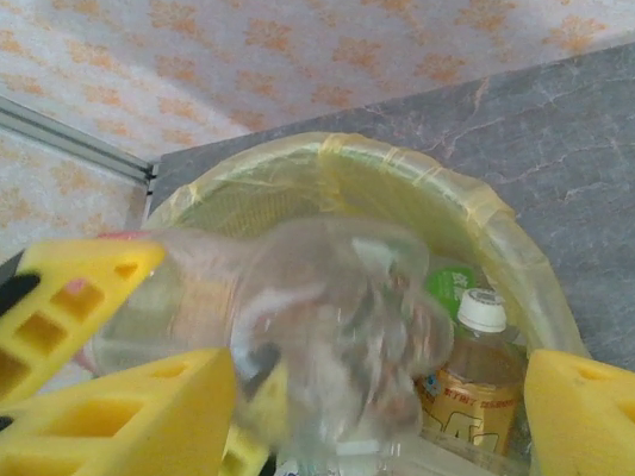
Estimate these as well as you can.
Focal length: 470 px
Prompt: Suppose a hand presses on the camera-view left side of the bottle located at (473, 395) and shoves it sideways; will the bottle located at (473, 395) go toward the gripper or away from the gripper?
Response: Away from the gripper.

Prompt: Of the two sideways gaps around the bottle located at (473, 395), is the gap to the left border the smaller one?
Response: No.

